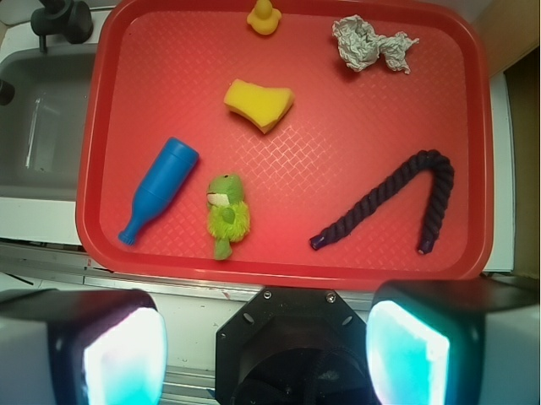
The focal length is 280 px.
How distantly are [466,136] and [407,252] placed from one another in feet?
0.46

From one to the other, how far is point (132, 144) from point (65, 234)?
0.13 m

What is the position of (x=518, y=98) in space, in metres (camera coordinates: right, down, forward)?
(0.284, -0.118, 0.270)

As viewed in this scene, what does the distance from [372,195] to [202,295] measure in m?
0.20

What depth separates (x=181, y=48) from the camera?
29.6 cm

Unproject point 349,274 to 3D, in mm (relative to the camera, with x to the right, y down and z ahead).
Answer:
(88, 65, 263)

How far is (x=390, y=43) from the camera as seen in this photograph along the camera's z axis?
0.28 meters

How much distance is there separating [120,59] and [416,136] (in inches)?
12.97

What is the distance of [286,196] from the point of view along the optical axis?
11.05 inches

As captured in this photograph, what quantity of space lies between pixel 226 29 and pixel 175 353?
349 mm

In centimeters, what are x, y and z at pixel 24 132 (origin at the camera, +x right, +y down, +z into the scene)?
(-28.2, -9.1, 31.5)

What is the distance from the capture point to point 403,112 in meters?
0.28

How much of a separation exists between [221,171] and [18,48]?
0.32 meters

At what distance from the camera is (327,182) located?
0.28 metres

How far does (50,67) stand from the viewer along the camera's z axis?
317 millimetres

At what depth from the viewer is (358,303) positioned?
263 mm

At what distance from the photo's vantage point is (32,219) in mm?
304

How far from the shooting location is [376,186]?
0.914ft
